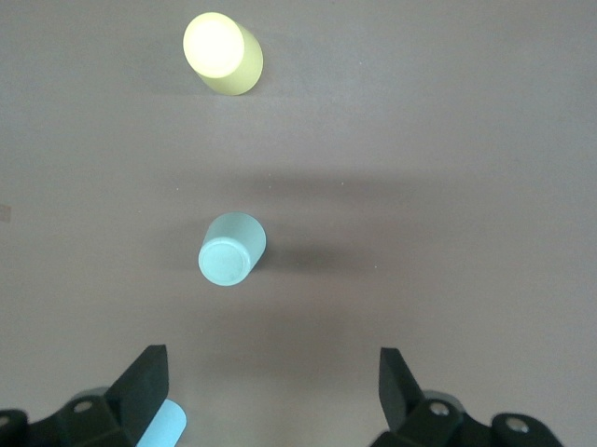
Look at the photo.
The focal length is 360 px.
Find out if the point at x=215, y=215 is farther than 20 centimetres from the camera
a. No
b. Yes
b
